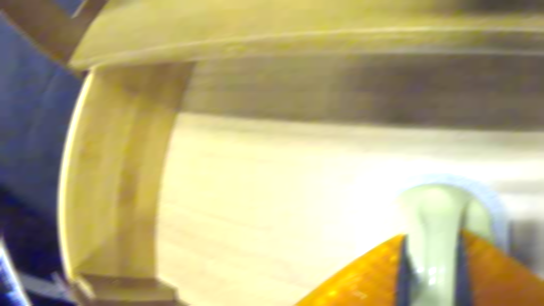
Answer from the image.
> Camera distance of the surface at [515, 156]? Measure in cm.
About 15.5 cm
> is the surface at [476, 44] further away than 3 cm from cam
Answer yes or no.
Yes
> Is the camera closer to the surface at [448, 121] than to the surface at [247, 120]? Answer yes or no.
Yes
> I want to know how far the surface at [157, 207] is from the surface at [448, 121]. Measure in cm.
About 26.6 cm
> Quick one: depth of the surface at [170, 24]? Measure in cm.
About 15.9 cm
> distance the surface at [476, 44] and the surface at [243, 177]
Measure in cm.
About 20.2 cm
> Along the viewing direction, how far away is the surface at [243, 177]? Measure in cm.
About 25.4 cm
